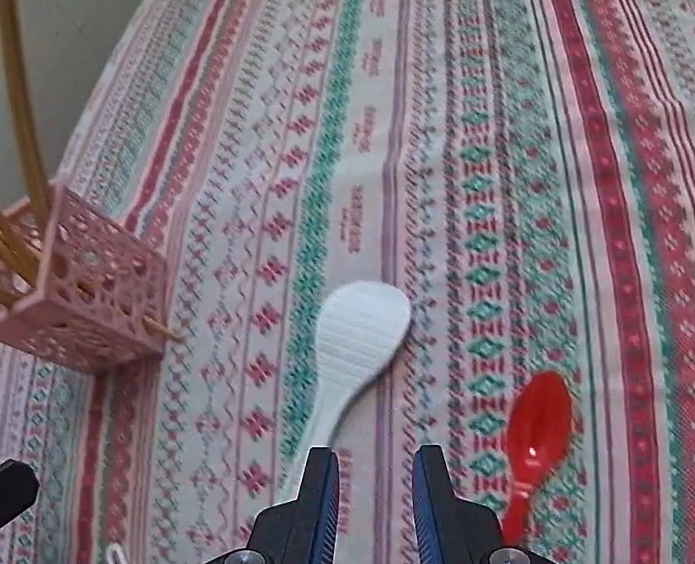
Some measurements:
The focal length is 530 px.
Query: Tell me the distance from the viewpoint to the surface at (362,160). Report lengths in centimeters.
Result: about 30.9 cm
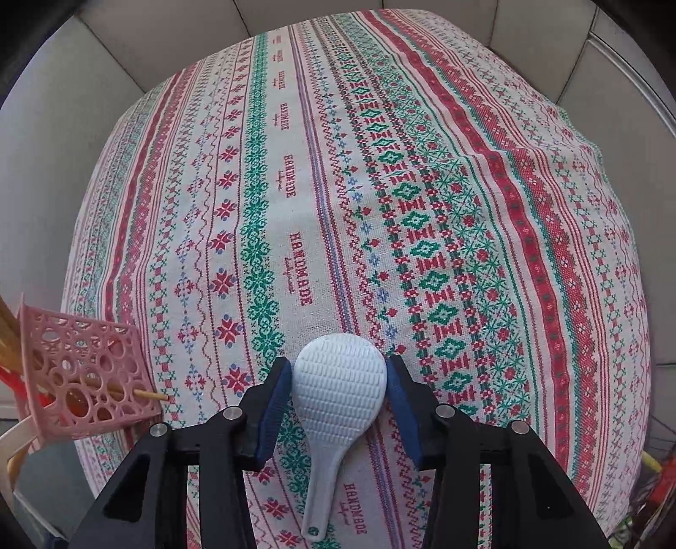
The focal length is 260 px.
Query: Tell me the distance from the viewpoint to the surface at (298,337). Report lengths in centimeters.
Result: about 13.4 cm
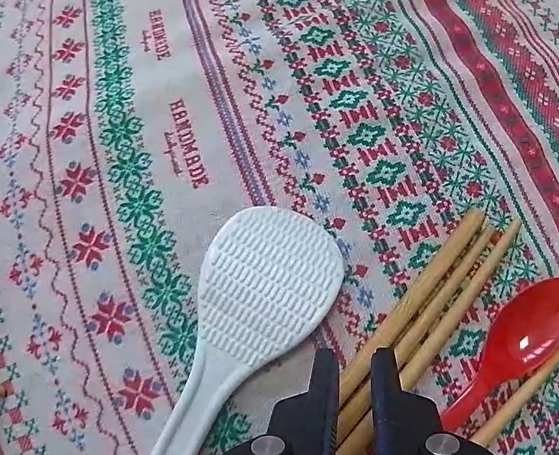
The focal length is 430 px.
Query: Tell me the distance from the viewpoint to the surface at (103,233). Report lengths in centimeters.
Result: about 15.8 cm
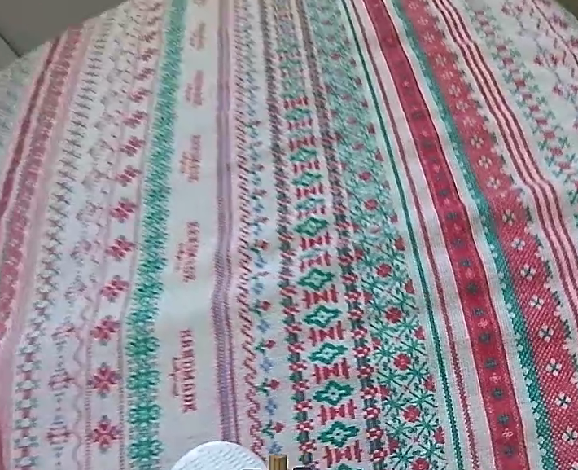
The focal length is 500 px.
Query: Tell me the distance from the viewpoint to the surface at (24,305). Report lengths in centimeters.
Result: about 29.6 cm
